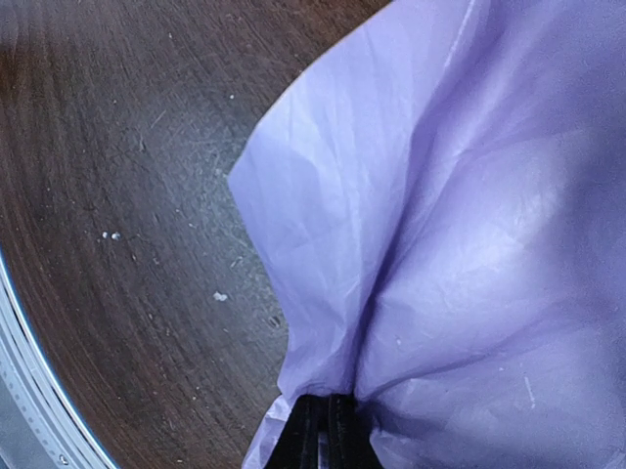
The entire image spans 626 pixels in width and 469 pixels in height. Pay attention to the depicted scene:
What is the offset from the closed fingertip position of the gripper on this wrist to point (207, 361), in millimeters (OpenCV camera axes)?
(-41, -9, 15)

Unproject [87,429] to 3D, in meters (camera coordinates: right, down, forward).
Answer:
(-0.145, 0.124, 0.148)

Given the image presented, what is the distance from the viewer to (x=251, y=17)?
0.083 meters

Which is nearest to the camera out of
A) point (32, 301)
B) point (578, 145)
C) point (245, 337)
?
point (578, 145)

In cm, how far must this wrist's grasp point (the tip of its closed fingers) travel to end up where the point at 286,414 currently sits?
1.5

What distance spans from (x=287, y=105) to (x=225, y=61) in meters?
0.026

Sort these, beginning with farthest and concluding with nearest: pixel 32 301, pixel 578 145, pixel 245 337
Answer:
pixel 32 301 > pixel 245 337 > pixel 578 145

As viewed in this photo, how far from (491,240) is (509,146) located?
25 mm

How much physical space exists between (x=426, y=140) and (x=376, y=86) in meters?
0.019

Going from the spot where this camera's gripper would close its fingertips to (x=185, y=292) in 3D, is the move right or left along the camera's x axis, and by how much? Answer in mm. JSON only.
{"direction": "left", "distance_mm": 46}

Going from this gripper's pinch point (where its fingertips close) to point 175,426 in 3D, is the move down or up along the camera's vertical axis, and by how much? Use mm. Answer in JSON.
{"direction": "down", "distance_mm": 31}

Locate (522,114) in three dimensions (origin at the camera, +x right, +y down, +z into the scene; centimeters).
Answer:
(5.4, -3.1, 7.2)

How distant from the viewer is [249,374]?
0.337 feet

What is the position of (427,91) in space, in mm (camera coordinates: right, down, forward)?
(28, -36, 76)

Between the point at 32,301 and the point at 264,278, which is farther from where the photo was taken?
the point at 32,301

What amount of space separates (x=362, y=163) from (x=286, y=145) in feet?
0.070

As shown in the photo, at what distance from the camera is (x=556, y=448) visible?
69mm

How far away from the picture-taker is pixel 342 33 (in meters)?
0.078

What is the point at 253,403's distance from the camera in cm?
10.5

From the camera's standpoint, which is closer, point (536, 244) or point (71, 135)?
point (536, 244)

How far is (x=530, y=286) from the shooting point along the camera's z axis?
73 mm

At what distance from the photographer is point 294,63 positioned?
0.271ft

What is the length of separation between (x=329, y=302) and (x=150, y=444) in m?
0.132

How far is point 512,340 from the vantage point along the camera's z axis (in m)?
0.075

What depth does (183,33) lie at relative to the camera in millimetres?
90

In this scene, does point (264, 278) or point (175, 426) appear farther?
point (175, 426)

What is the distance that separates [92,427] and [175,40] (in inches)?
8.32
